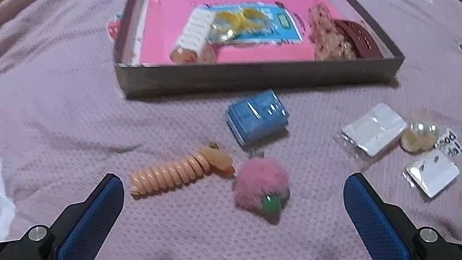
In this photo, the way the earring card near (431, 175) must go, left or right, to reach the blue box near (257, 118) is left.
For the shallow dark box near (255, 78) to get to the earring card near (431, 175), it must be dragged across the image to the right.
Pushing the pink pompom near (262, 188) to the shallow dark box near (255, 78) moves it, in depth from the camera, farther
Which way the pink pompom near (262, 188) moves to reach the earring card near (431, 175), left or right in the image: right.
